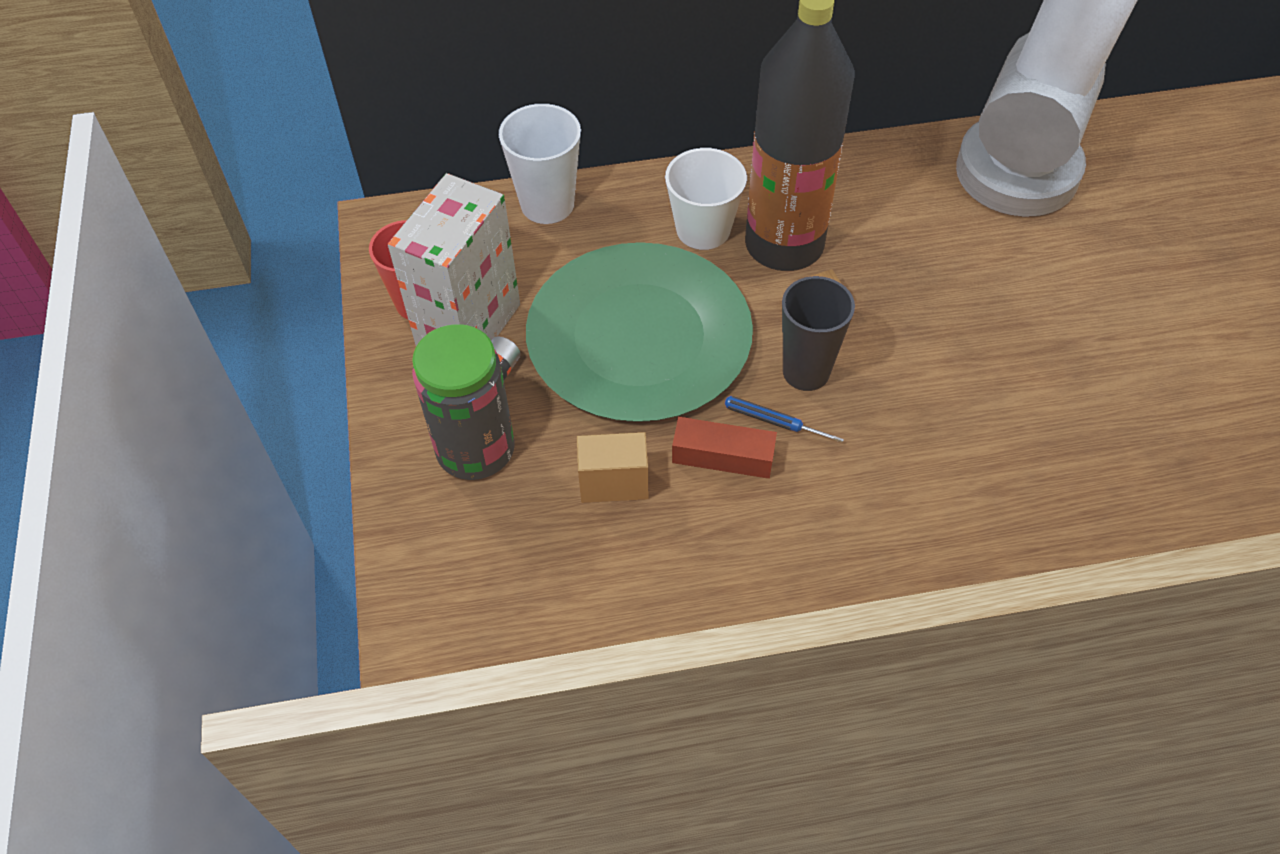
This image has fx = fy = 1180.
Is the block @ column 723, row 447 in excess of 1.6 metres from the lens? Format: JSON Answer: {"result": false}
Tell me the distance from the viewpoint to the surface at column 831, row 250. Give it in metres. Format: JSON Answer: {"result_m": 1.29}
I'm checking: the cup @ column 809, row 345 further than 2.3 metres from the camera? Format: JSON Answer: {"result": false}
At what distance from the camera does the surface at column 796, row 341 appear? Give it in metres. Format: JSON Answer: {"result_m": 1.12}
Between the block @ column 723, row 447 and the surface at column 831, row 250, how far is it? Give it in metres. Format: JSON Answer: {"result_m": 0.31}
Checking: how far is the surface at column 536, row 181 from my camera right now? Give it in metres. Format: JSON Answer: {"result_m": 1.25}
